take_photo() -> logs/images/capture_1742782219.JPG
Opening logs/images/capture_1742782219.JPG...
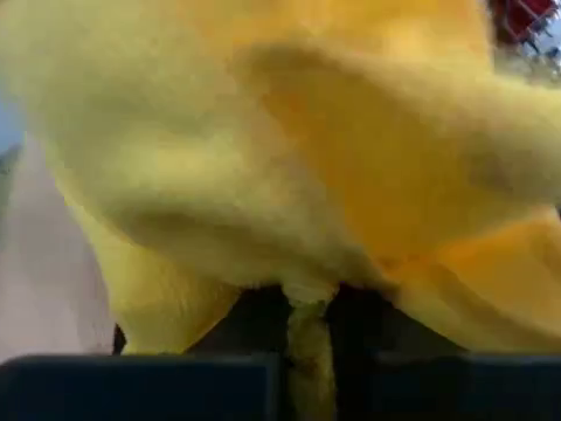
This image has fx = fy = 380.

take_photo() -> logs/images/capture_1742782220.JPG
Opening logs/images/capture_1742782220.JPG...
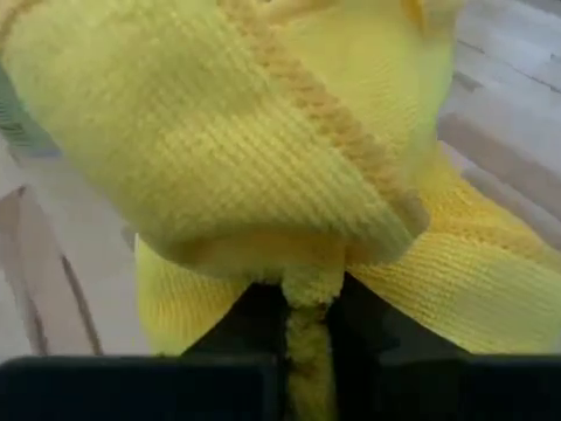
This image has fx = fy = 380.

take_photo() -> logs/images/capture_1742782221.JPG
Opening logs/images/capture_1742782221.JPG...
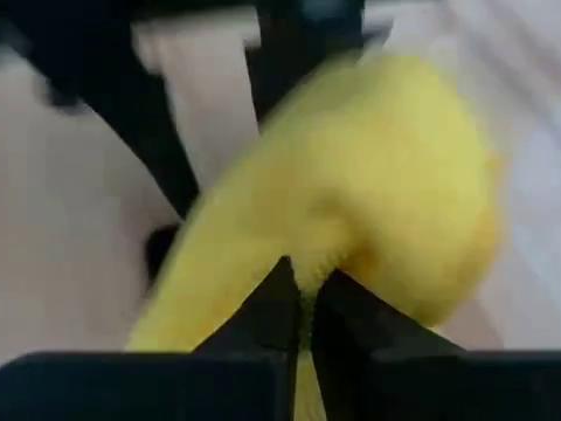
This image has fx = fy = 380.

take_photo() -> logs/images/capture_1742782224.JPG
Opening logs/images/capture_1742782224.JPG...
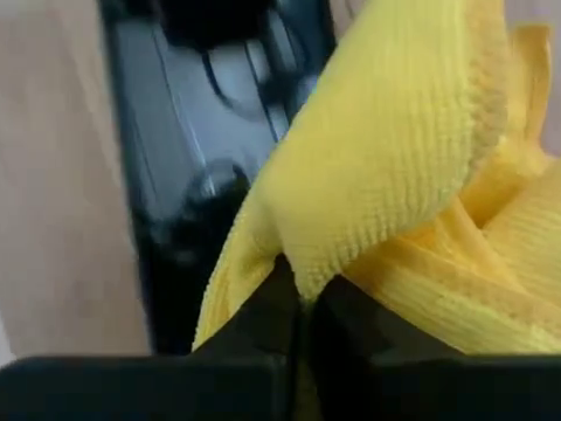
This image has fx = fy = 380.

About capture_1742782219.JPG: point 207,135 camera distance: 72 millimetres
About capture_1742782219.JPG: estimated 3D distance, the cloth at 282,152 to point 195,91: 20 millimetres
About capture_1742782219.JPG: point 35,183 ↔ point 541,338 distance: 385 millimetres
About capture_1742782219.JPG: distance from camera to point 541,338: 80 millimetres
